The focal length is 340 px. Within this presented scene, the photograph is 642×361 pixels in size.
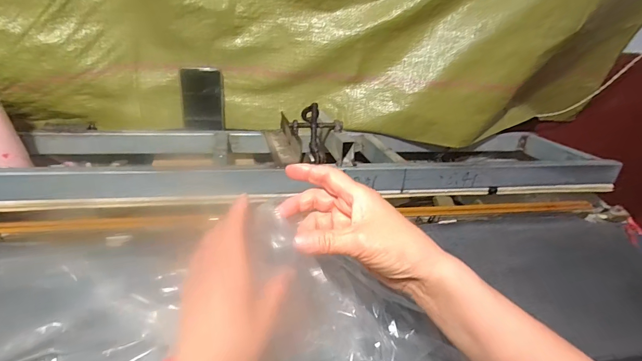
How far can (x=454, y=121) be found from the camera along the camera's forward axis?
2.188ft

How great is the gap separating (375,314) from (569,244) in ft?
1.528

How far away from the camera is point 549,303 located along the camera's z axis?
0.636 meters

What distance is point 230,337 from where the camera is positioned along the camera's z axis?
25.0 centimetres

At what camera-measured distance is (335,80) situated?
666 mm

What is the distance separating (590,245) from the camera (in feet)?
2.148

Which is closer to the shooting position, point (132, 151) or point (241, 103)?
point (132, 151)

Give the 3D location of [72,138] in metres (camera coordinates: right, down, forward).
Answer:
(-0.437, -0.074, 0.574)

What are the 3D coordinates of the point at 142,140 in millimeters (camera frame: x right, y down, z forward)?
(-324, -72, 601)

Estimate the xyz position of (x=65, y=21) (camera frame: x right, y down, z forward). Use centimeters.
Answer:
(-39.8, -24.7, 51.2)

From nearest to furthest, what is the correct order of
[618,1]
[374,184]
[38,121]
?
[374,184]
[38,121]
[618,1]

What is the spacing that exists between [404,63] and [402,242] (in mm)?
468

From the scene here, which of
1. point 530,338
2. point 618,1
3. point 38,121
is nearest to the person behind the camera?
point 530,338

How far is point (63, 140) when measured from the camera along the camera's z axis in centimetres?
57.1

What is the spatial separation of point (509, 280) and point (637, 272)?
0.202 m

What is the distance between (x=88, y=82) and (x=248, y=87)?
0.902ft

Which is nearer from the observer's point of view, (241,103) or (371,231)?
(371,231)

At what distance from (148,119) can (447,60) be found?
56.4 cm

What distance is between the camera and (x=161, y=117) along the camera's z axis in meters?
0.646

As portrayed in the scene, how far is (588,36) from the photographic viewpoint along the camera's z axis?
0.695 metres

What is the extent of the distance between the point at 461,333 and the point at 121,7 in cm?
63.6

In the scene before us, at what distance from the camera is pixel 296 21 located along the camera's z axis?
1.984ft

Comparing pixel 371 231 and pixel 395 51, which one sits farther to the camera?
pixel 395 51
